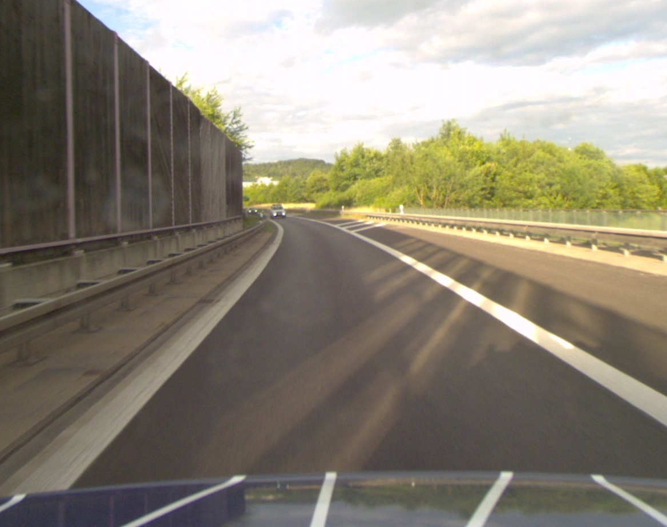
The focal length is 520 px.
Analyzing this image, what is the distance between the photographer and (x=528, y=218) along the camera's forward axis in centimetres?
1895

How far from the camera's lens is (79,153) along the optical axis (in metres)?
8.43

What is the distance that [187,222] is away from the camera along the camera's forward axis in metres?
15.6

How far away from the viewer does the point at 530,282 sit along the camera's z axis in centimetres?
986

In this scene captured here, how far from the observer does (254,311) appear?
8.68 metres

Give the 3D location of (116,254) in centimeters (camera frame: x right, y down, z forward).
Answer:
(-407, -19, 977)

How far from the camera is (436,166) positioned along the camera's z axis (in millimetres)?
45977

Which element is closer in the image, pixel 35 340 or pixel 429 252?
pixel 35 340

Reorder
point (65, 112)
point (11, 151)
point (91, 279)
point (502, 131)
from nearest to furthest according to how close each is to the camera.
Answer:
point (11, 151) < point (65, 112) < point (91, 279) < point (502, 131)

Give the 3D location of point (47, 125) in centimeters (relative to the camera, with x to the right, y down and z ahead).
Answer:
(-415, -200, 734)

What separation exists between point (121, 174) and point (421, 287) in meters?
6.27

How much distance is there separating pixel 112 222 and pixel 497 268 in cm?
820

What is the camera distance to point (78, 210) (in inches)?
331

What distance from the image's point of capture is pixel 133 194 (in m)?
11.0

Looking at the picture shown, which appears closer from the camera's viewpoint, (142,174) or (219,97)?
(142,174)

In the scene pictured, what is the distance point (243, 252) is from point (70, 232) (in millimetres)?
10685

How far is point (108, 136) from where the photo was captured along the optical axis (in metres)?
9.46

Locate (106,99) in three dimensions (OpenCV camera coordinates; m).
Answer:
(-4.22, -3.05, 9.36)

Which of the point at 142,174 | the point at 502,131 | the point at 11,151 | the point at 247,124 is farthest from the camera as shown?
the point at 502,131

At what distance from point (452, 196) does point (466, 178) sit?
880 cm

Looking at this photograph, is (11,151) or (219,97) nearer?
(11,151)

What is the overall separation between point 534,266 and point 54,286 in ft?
31.4

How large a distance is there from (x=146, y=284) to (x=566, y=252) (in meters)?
10.5
